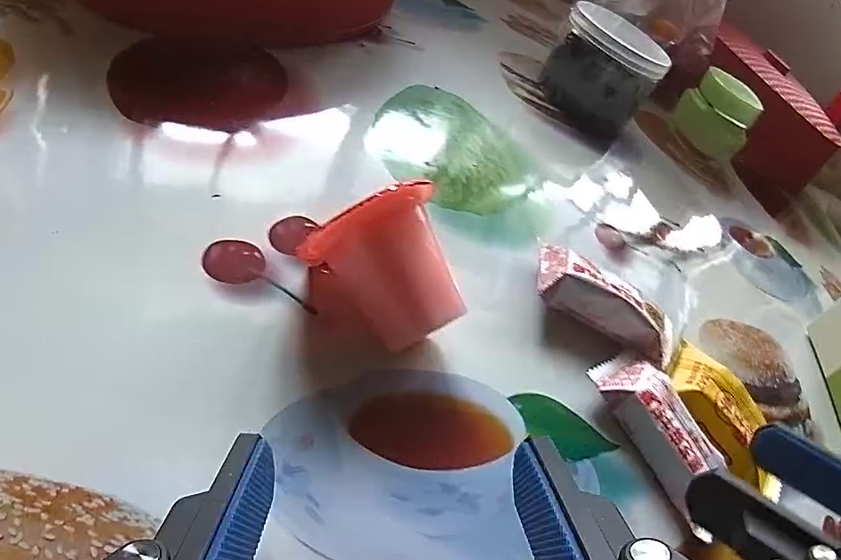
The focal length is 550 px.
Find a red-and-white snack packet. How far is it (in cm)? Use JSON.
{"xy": [573, 286], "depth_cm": 19.8}
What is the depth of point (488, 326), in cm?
19.1
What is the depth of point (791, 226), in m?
0.366
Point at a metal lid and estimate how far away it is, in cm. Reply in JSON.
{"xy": [617, 37], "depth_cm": 27.3}
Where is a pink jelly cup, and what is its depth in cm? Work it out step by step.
Location: (380, 246)
Endpoints: (355, 204), (432, 331)
Size in the image = √((432 − 355)² + (331 − 204)²) = 149 px
Real size ≈ 4.2 cm
Depth = focal length × real size ÷ size in the image = 550 × 4.2 ÷ 149 = 15.5 cm
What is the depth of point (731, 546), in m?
0.126
